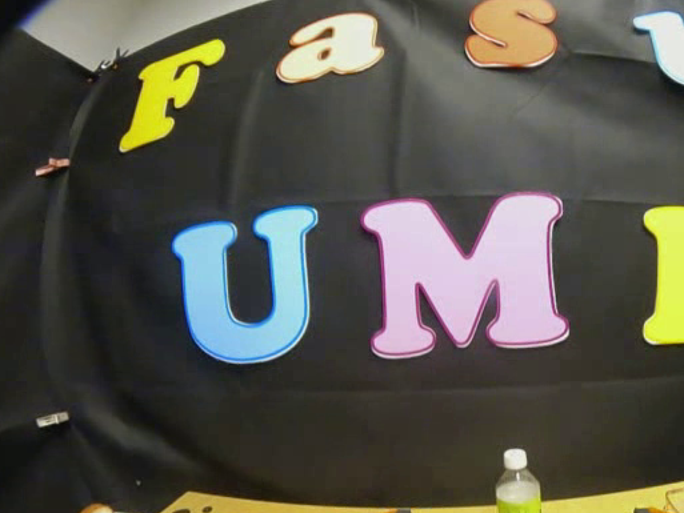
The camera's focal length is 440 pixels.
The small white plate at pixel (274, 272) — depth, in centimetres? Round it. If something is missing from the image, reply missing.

missing

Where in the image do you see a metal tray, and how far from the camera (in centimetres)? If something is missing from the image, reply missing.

missing

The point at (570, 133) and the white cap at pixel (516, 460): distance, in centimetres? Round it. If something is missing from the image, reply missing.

65

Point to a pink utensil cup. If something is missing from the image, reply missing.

missing

